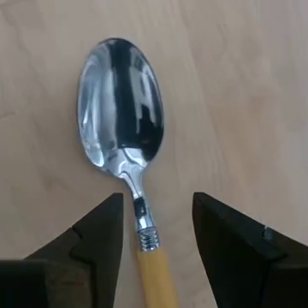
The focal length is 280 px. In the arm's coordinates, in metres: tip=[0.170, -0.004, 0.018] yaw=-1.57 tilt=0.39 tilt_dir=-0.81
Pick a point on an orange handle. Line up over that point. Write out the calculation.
Orange handle: at (156, 278)
Going straight down, the gripper lands at: (139, 189)
Gap right in the image ≈ 0.008 m
Gap up in the image ≈ -0.045 m
Image right, in the arm's axes = (cos(yaw), sin(yaw)) = (cos(-1.57), sin(-1.57)) = (0.001, -1.000)
Image up, in the arm's axes = (-sin(yaw), cos(yaw)) = (1.000, 0.001)
Move = gap right × image right + gap up × image up = 0.008 × (0.001, -1.000) + (-0.045) × (1.000, 0.001) = (-0.045, -0.008) m
New position = tip + move = (0.170, -0.004) + (-0.045, -0.008) = (0.125, -0.012) m
Length of the move = √((-0.045)² + (-0.008)²) = 0.046 m
Already lined up (within 0.02 m)? 0.046 ≥ 0.02, so no
